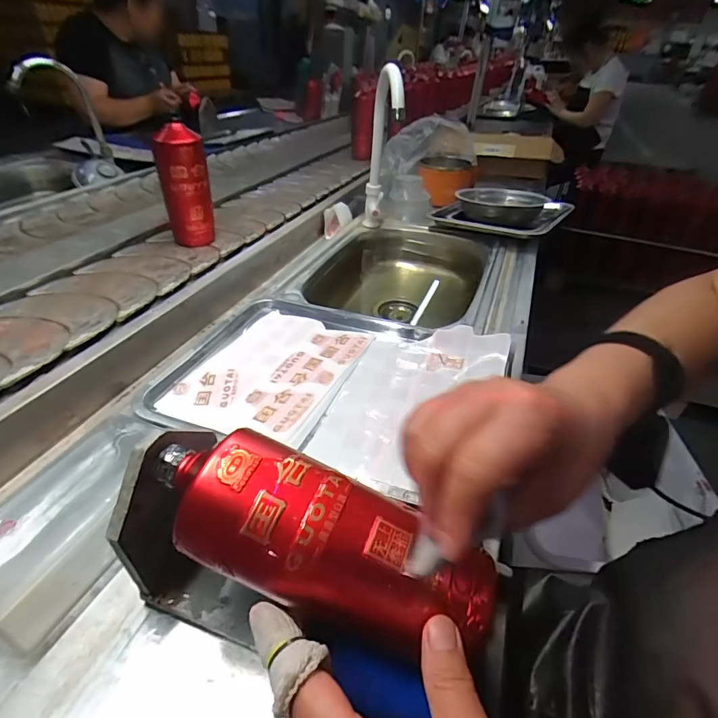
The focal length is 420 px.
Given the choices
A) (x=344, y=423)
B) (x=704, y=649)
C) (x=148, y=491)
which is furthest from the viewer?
(x=344, y=423)

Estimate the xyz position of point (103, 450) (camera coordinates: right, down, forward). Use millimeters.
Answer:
(-226, 81, 374)

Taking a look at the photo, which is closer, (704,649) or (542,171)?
(704,649)

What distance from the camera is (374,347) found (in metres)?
0.578

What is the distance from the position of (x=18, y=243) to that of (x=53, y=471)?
1.980 feet

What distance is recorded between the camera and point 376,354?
563mm

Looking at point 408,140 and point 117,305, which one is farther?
point 408,140

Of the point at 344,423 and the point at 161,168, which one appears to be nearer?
the point at 344,423

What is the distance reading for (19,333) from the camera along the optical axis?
548 mm

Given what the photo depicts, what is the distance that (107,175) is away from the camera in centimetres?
106.7

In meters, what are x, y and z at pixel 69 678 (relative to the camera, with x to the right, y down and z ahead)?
(-0.191, 0.210, 0.279)

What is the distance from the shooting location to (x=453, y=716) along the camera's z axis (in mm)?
180

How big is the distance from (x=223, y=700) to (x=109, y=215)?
3.083 feet

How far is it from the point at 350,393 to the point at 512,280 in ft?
1.427

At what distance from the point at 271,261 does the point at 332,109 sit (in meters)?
1.632

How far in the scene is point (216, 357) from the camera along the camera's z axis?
1.800 feet

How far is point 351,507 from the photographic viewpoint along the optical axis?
25.4cm

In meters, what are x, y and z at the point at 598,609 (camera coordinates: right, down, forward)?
(0.173, 0.181, 0.305)

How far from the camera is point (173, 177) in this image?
700mm

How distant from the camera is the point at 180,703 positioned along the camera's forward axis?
27.0 cm

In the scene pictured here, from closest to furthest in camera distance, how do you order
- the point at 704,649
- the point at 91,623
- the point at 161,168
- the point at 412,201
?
the point at 704,649 < the point at 91,623 < the point at 161,168 < the point at 412,201

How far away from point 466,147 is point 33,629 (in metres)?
1.407

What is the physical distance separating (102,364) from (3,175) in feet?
3.533
